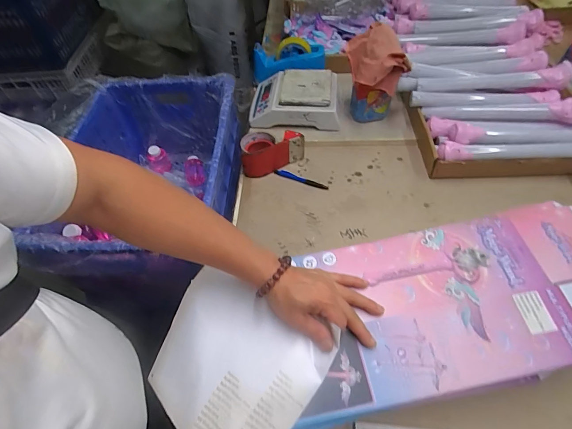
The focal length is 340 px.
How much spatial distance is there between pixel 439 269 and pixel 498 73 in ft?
1.952

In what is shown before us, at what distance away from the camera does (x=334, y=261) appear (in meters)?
0.475

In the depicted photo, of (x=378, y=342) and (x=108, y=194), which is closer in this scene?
(x=108, y=194)

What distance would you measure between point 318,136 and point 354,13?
1.805 feet

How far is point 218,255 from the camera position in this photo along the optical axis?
0.382m

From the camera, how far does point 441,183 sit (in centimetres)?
73.7

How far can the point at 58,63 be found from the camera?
179.7 cm

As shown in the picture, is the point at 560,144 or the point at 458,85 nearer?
the point at 560,144

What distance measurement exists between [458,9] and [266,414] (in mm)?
1195

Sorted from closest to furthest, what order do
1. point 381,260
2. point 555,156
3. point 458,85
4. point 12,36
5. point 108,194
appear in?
point 108,194 → point 381,260 → point 555,156 → point 458,85 → point 12,36

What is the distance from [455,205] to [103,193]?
62.5cm

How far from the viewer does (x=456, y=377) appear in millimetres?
395

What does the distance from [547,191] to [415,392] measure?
54.0 centimetres

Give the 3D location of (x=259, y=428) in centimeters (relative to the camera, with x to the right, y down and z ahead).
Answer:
(-2.8, 23.1, 36.5)

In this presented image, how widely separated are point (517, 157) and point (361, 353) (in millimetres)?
560

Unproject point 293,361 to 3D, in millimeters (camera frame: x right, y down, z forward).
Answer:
(8, 172, 395)

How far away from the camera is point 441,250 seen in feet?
1.578

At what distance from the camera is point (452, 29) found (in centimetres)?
95.2

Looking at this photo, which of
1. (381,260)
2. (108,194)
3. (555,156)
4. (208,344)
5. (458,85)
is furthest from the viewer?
(458,85)

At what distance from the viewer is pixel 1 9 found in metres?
1.606

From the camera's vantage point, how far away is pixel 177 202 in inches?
14.25

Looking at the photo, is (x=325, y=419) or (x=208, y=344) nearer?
(x=325, y=419)

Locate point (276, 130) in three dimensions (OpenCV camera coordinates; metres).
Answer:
(-0.024, -0.218, 0.873)
